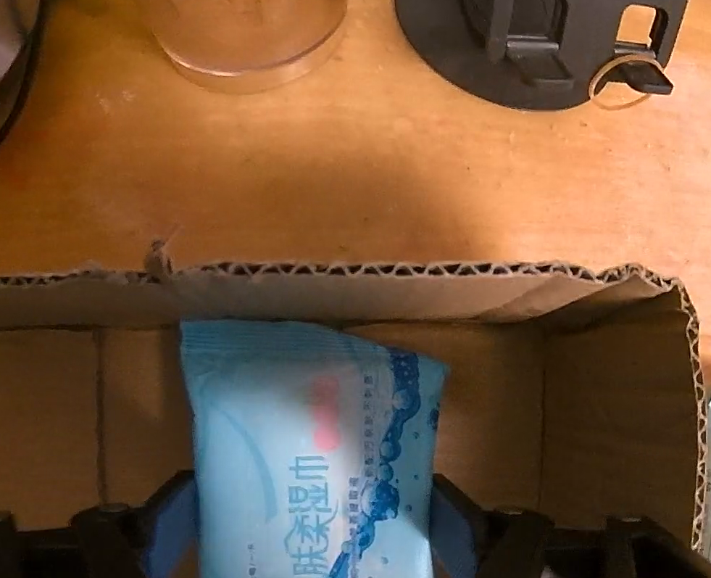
(1) Find a light blue wet-wipe pack. Give the pixel, then the depth in inches. Don't guess: give "missing" if it isn't shown.
Solution: (312, 458), 5in
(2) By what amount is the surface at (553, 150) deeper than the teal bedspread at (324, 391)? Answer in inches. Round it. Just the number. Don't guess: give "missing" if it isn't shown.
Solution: missing
